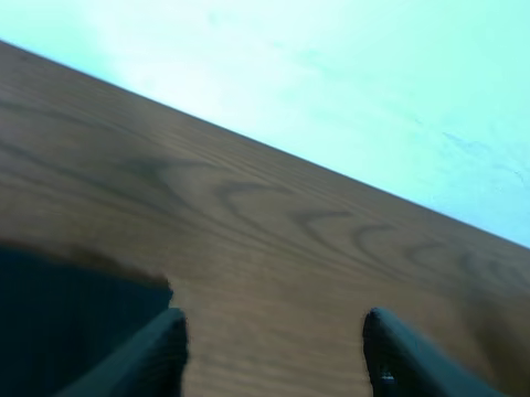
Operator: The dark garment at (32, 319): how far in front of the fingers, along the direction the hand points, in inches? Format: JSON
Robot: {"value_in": 4.8}
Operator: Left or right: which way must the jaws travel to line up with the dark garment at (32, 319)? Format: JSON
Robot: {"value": "left"}
